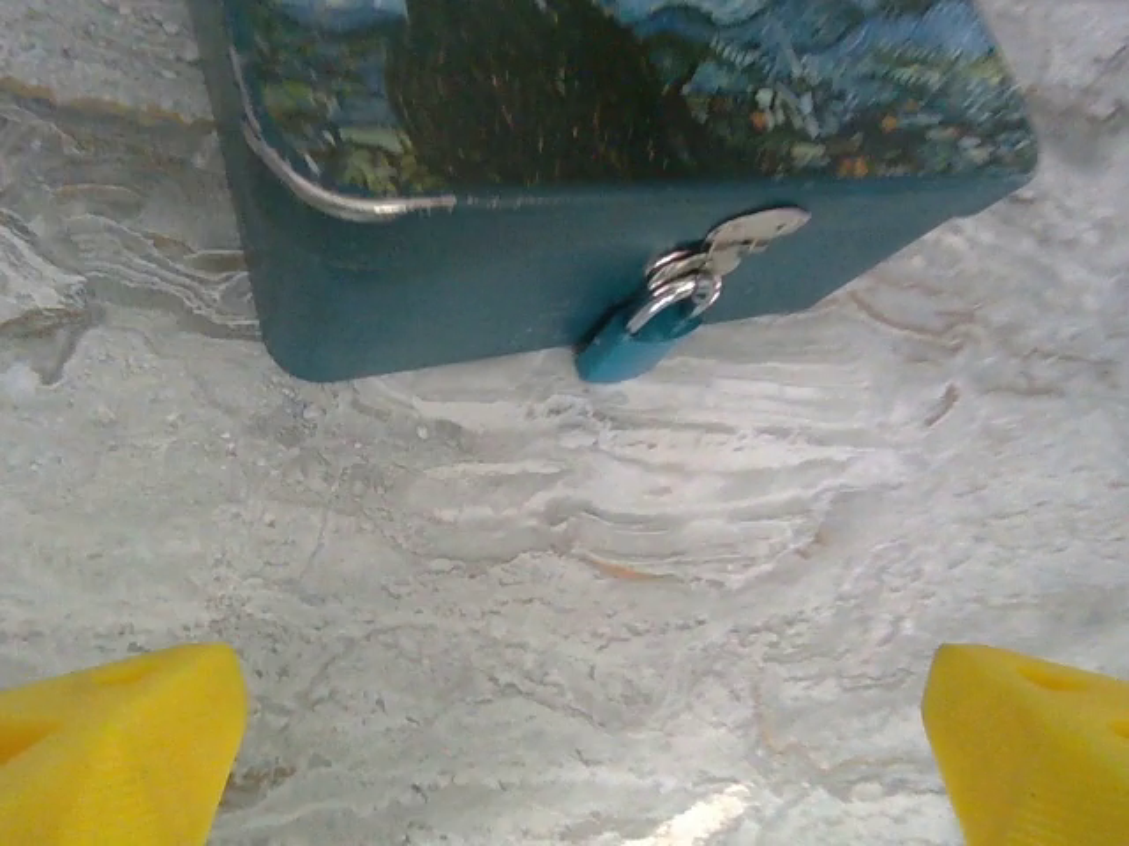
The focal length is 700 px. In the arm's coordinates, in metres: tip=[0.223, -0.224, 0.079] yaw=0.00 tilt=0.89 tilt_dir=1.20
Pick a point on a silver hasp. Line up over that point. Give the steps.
Silver hasp: pixel (754, 231)
Where the gripper would land: (460, 684)
Error right in the picture ≈ 0.035 m
Error up in the picture ≈ 0.082 m
Picture right, in the arm's axes = (cos(yaw), sin(yaw)) = (cos(0.00), sin(0.00)) = (1.000, 0.000)
Picture up, in the arm's axes = (-sin(yaw), cos(yaw)) = (0.000, 1.000)
Move = error right · picture right + error up · picture up = 0.035 · (1.000, 0.000) + 0.082 · (0.000, 1.000) = (0.035, 0.082) m
Goal = tip + move = (0.223, -0.224) + (0.035, 0.082) = (0.258, -0.142) m
Length of the move = √(0.035² + 0.082²) = 0.089 m
Lined up before moving (within 0.02 m)? 0.089 ≥ 0.02, so no
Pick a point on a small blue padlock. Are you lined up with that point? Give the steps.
Small blue padlock: pixel (632, 342)
Where the gripper would land: (460, 684)
Error right in the picture ≈ 0.030 m
Error up in the picture ≈ 0.076 m
Picture right, in the arm's axes = (cos(yaw), sin(yaw)) = (cos(0.00), sin(0.00)) = (1.000, 0.000)
Picture up, in the arm's axes = (-sin(yaw), cos(yaw)) = (0.000, 1.000)
Move = error right · picture right + error up · picture up = 0.030 · (1.000, 0.000) + 0.076 · (0.000, 1.000) = (0.030, 0.076) m
Goal = tip + move = (0.223, -0.224) + (0.030, 0.076) = (0.253, -0.148) m
Length of the move = √(0.030² + 0.076²) = 0.082 m
Lined up (within 0.02 m)? 0.082 ≥ 0.02, so no
